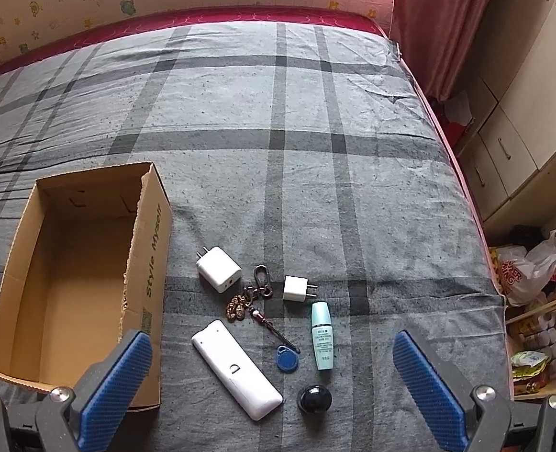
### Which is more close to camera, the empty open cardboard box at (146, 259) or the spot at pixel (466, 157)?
The empty open cardboard box at (146, 259).

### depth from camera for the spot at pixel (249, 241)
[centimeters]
42.6 centimeters.

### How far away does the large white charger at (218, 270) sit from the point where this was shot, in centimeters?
38.2 centimeters.

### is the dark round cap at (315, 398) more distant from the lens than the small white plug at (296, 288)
No.

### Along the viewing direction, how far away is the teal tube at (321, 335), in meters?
0.342 meters.

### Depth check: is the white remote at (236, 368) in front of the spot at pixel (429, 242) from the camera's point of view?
Yes.

